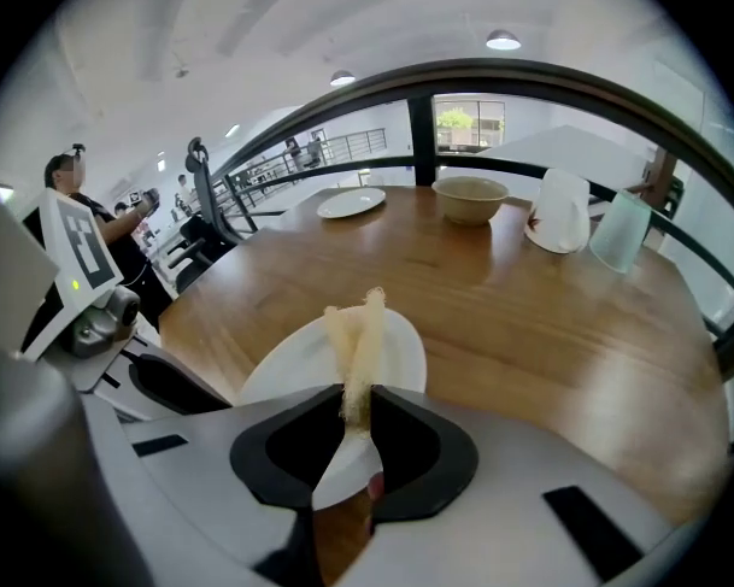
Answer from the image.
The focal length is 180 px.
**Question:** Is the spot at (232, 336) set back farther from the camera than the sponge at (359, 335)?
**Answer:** yes

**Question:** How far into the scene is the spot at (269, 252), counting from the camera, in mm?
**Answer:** 314 mm.

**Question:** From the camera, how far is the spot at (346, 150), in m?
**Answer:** 3.59 m from the camera.

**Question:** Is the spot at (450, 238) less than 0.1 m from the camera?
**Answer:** no

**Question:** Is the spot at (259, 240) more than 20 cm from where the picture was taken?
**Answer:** yes

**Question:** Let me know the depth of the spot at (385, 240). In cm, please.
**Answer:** Maybe 26 cm.

